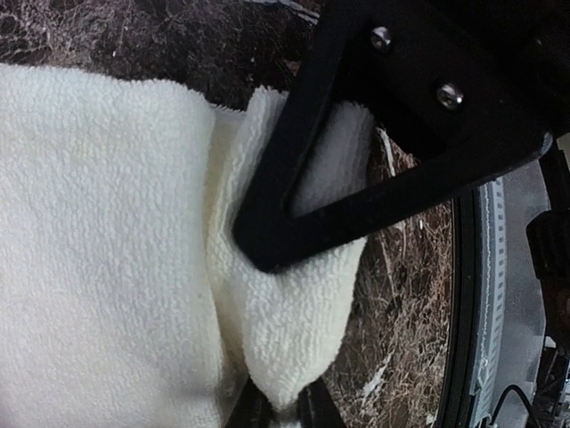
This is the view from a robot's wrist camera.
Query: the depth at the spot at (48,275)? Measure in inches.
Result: 2.6 in
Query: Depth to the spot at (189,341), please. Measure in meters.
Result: 0.080 m
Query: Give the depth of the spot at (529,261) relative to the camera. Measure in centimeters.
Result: 31.2 cm
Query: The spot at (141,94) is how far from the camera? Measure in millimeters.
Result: 72 mm
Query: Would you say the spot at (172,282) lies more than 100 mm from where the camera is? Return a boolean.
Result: false
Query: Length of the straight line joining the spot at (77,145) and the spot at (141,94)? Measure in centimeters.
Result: 2.2 cm
